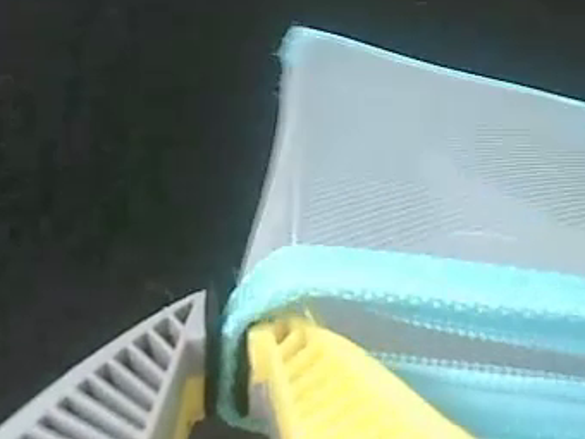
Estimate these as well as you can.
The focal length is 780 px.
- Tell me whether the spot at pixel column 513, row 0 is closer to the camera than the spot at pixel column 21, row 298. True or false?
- false
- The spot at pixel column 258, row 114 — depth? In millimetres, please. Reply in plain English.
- The depth is 331 mm.
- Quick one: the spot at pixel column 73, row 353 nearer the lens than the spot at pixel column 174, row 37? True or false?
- true
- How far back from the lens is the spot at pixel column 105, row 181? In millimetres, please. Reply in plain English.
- Roughly 311 mm.
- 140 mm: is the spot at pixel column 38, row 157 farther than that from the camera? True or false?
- true
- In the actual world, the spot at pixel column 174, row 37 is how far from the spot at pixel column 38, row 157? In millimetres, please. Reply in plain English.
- It's about 87 mm.
